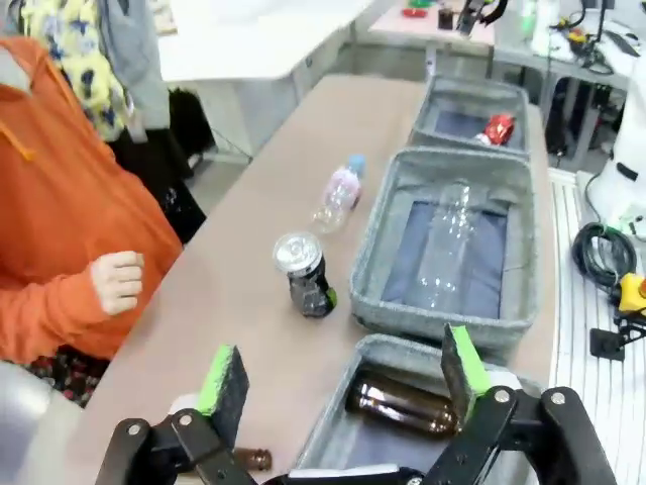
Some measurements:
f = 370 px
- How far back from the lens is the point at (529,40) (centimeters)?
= 142.8
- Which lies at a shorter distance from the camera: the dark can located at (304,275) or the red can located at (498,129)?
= dark can
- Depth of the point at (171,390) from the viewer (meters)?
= 0.444
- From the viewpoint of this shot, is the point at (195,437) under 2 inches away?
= No
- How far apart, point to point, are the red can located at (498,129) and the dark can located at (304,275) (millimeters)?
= 519
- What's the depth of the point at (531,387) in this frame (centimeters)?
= 32.2
